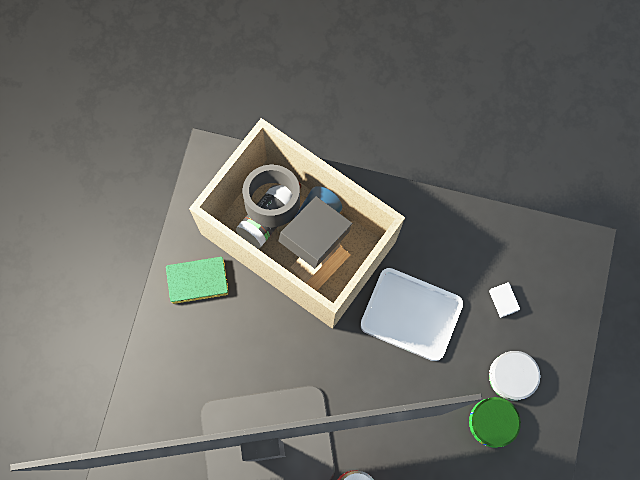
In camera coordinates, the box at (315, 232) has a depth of 1.5 m.
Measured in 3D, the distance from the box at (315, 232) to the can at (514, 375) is 0.4 m.
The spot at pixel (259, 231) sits 1.6 m from the camera.
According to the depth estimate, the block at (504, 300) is 1.6 m from the camera.
